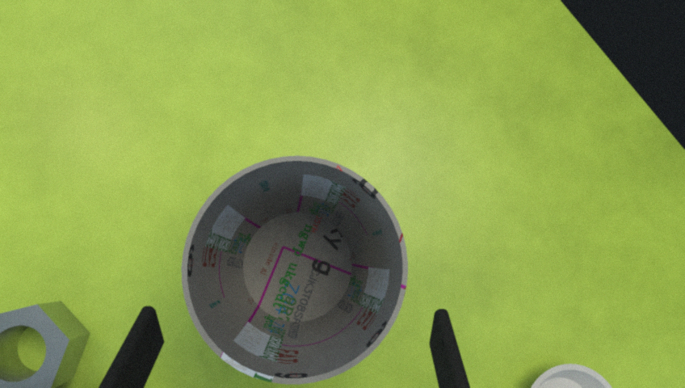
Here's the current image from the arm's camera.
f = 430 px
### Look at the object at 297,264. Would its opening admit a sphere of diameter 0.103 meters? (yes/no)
no

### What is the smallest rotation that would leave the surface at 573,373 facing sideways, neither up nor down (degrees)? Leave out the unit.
34

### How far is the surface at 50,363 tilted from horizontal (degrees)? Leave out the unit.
0

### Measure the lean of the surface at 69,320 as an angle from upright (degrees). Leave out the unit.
0

